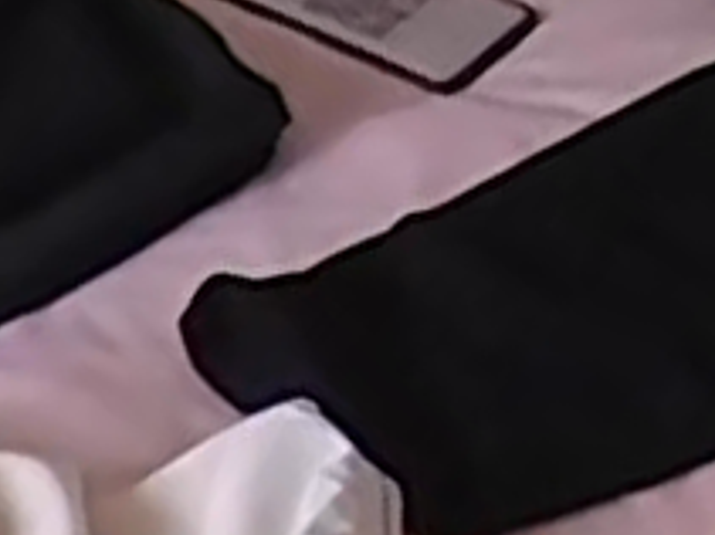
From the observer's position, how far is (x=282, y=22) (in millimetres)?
1058

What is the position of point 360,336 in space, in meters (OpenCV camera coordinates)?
(0.001, 0.027, 0.826)

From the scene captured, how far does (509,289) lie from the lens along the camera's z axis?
831mm

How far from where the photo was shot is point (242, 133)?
36.49 inches

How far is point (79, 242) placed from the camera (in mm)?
903

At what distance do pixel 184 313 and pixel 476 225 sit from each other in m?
0.123

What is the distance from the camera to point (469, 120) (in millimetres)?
964

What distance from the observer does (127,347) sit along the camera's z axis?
33.70 inches

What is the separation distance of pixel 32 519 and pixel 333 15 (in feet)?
1.270

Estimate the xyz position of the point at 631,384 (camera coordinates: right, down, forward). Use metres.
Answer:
(0.107, 0.045, 0.820)

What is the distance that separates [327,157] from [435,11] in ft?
0.435

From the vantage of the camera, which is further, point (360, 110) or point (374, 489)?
point (360, 110)

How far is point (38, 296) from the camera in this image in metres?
0.893

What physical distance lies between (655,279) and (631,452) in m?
0.076

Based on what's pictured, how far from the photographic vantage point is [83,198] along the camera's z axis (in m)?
0.906

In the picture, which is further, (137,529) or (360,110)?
(360,110)

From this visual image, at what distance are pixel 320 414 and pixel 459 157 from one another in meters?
0.218

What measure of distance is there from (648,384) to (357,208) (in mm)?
163

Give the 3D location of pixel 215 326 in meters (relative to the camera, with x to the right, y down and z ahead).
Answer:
(-0.056, 0.023, 0.832)

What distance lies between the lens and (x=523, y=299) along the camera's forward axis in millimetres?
830
